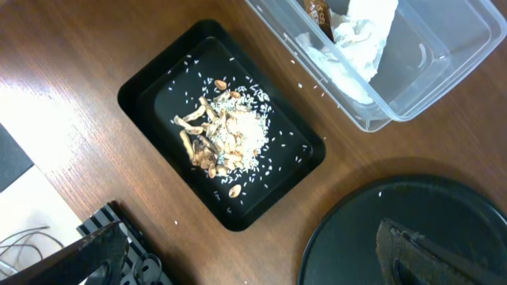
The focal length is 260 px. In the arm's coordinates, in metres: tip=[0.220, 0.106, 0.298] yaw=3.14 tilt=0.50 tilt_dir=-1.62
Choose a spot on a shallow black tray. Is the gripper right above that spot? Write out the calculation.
Shallow black tray: pixel (204, 55)
Spot straight below the gripper: (248, 173)
Error right in the picture ≈ -0.070 m
Error up in the picture ≈ 0.186 m
Picture right, in the arm's axes = (cos(yaw), sin(yaw)) = (cos(3.14), sin(3.14)) = (-1.000, 0.002)
Picture up, in the arm's axes = (-sin(yaw), cos(yaw)) = (-0.002, -1.000)
Move = error right × picture right + error up × picture up = -0.070 × (-1.000, 0.002) + 0.186 × (-0.002, -1.000) = (0.070, -0.186) m
Target = tip + move = (0.220, 0.106) + (0.070, -0.186) = (0.290, -0.080) m
Distance to move = √(0.070² + (-0.186)²) = 0.199 m
Lined up (within 0.02 m)? 0.199 ≥ 0.02, so no
